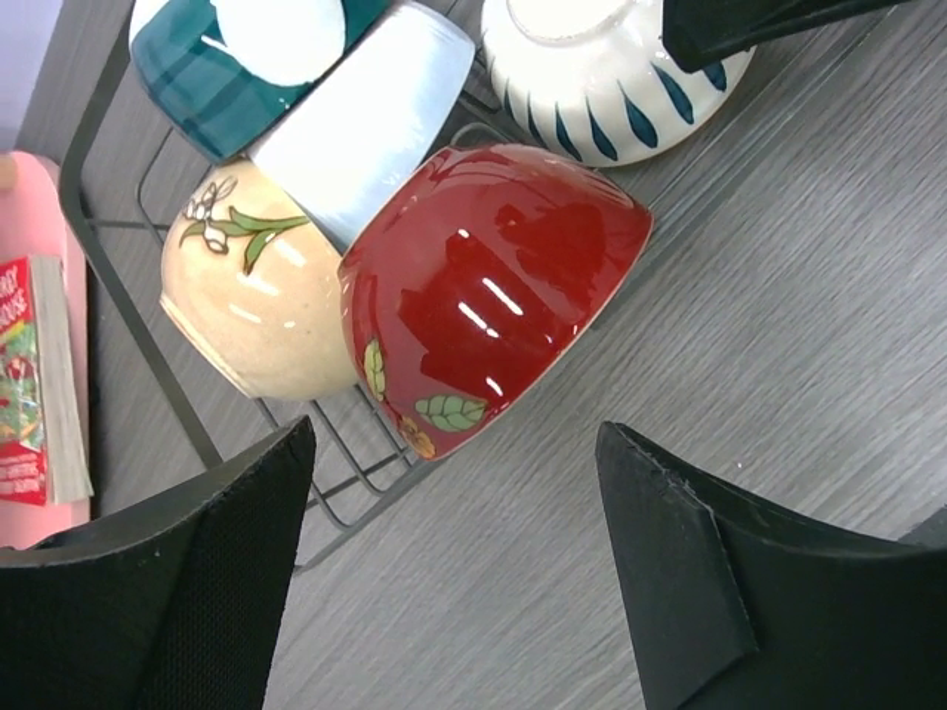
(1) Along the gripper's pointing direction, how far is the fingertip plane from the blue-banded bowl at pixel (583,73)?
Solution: Around 12.1 cm to go.
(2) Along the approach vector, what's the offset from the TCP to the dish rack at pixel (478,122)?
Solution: That'd be 20.3 cm.
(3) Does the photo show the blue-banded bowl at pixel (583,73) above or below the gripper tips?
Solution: In the photo, the blue-banded bowl at pixel (583,73) is above the gripper tips.
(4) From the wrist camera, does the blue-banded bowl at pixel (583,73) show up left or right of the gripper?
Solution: Going by the photo, right.
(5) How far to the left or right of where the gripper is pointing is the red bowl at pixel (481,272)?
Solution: For the red bowl at pixel (481,272): 0.5 cm right.
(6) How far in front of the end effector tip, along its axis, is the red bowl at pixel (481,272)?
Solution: Approx. 3.0 cm.
